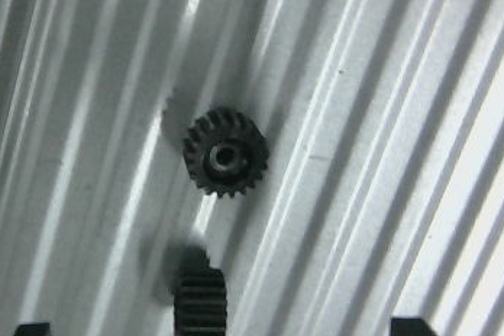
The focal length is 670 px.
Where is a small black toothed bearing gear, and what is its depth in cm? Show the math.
Location: (225, 145)
Opposite edges: (201, 118), (247, 188)
Span in pixels = sqrt((247 - 201)**2 + (188 - 118)**2) = 84 px
Physical span ~ 2.1 cm
Distance from the camera = focal length * physical span / span in pixels = 670 * 2.1 / 84 = 16.8 cm
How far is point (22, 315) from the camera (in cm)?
19.4
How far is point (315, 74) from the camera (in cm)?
17.6
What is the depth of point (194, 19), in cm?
17.2
